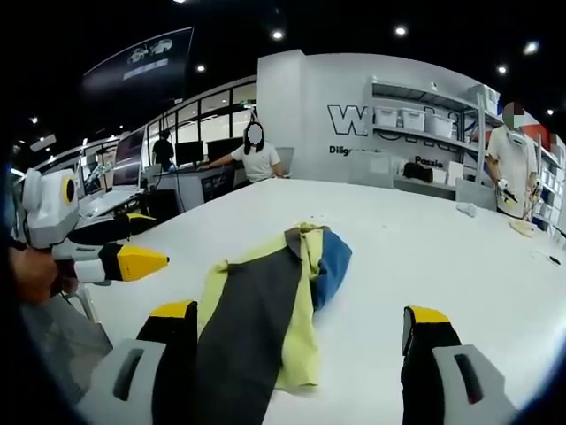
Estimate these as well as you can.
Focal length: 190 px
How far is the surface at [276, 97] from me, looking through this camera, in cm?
I'd estimate 230.4 centimeters.
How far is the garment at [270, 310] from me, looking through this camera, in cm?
I'd estimate 22.5 centimeters.
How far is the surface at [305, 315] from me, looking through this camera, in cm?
I'd estimate 21.9 centimeters.
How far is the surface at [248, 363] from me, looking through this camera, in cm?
I'd estimate 16.1 centimeters.
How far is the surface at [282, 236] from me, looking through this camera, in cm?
I'd estimate 45.9 centimeters.
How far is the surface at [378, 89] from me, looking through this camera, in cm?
I'd estimate 170.0 centimeters.
